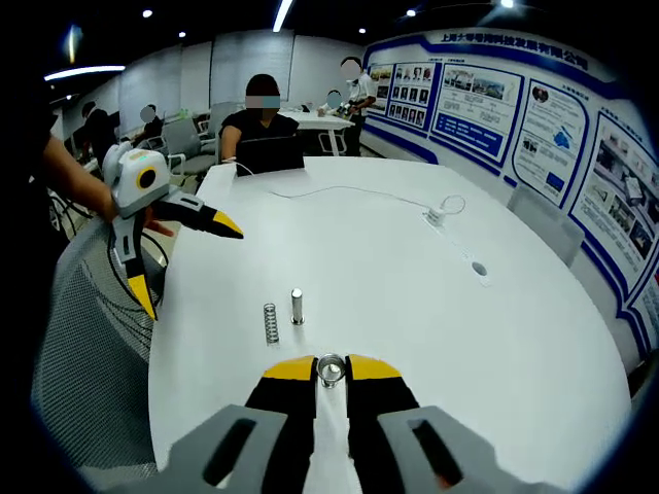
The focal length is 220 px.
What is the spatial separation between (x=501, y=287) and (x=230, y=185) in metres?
0.734

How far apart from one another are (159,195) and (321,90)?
15.334 feet

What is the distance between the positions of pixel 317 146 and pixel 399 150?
1604mm

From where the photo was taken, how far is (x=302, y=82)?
3.303m

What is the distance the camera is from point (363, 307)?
0.973ft

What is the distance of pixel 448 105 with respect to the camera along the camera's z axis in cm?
188.2

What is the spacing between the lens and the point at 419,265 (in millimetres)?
375

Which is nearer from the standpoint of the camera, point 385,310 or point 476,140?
point 385,310

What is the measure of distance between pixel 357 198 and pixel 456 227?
10.84 inches

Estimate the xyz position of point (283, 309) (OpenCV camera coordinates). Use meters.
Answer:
(-0.066, 0.073, 0.280)

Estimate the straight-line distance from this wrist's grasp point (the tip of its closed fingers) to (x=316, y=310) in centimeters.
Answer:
16.2

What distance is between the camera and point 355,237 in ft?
1.372

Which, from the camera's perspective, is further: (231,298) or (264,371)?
(231,298)

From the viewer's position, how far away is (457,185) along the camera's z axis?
79.0 cm

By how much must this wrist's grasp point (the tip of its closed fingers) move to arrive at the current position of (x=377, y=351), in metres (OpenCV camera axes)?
(0.050, 0.057, 0.120)

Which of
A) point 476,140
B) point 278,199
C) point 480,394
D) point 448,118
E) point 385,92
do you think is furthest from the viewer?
point 385,92

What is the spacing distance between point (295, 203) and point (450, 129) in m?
2.542

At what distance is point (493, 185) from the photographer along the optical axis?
1691mm

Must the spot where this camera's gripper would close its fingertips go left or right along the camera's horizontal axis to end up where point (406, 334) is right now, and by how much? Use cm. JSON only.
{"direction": "right", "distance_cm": 9.4}

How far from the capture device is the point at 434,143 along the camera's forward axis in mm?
2348

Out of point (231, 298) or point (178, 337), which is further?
point (231, 298)

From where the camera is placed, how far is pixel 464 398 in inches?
7.52

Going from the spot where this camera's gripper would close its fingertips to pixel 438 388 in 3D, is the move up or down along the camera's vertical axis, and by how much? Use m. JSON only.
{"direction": "down", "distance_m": 0.101}

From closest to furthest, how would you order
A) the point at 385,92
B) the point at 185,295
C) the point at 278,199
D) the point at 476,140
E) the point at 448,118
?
the point at 185,295, the point at 278,199, the point at 476,140, the point at 448,118, the point at 385,92

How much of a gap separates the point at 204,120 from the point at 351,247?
433.7 centimetres

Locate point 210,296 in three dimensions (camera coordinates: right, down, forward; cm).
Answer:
(-17.9, 6.1, 27.7)

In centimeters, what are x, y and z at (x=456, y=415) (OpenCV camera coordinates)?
(14.8, 19.3, 17.5)
